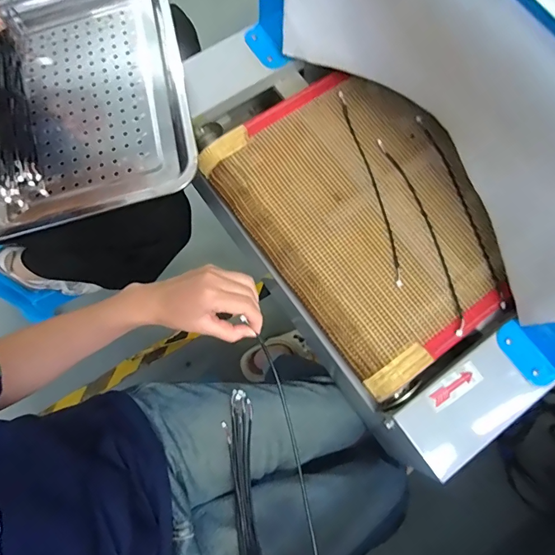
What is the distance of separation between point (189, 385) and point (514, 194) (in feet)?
1.554

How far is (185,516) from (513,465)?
872mm

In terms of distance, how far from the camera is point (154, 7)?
1.863 feet

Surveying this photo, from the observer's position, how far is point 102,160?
0.520 meters

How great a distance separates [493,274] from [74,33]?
676mm

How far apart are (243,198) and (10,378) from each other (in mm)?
321

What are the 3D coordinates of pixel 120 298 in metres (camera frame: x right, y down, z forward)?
(-0.156, 0.021, 0.397)

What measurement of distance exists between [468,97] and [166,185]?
36.1 cm

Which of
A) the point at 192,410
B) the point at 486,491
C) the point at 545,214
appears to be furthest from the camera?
the point at 486,491

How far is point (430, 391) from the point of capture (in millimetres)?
455

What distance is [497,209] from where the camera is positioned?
47.1cm

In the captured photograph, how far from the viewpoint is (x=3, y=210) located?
52.0 cm

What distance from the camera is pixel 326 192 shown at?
530 millimetres

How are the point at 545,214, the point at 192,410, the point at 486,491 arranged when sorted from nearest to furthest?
the point at 545,214, the point at 192,410, the point at 486,491

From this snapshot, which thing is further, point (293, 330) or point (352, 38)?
point (293, 330)

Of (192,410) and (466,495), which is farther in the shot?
(466,495)

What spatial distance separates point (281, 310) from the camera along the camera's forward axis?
42.03 inches

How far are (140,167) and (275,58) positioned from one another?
9.60 inches

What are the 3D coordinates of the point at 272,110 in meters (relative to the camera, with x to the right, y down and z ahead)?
(-0.007, -0.230, 0.553)

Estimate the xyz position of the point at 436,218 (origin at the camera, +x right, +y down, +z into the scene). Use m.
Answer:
(0.209, -0.078, 0.526)

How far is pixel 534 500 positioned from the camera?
91.6 cm

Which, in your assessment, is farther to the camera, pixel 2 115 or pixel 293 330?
pixel 293 330

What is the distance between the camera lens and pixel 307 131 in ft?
1.806
